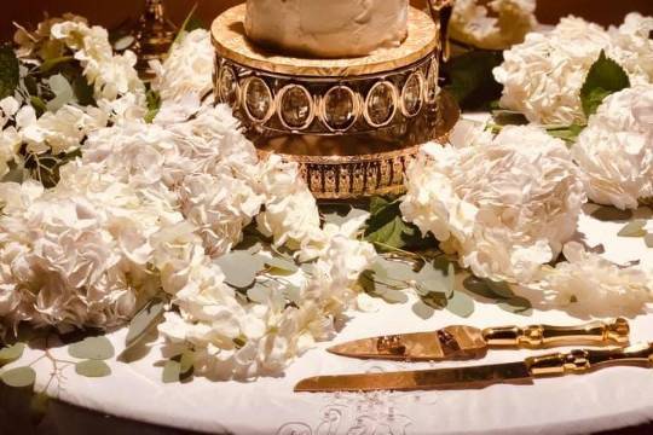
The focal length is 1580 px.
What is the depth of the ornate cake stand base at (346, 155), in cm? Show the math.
Edges: (260, 151), (456, 101)
Actual size ≈ 22.5 cm
Size in pixels = √((456 - 260)² + (151 - 101)²) = 202 px
Distance = focal length · actual size / size in pixels = 1580 · 22.5 / 202 = 176.0 cm
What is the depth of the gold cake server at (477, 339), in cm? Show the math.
Edges: (329, 348), (629, 335)
Actual size ≈ 29.0 cm
Size in pixels = √((629 - 329)² + (348 - 335)²) = 300 px
Distance = focal length · actual size / size in pixels = 1580 · 29.0 / 300 = 152.7 cm
